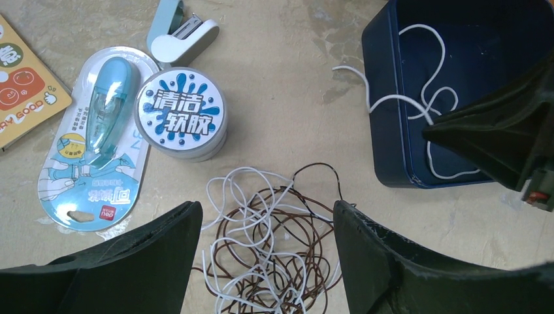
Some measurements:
Operator: How far off are the gripper fingertips from the round tin @ (179, 104), in mm? Number only.
Robot: 104
Operator: Tell me the sideways offset of the correction-tape pack @ (91, 173) relative to the end effector. (Unit: mm) Number only. Count left as positive.
Robot: +160
Operator: Report the distance the correction-tape pack @ (91, 173) lies ahead of the fingertips along the gripper's heading. (Unit: mm) Number only.
Robot: 75
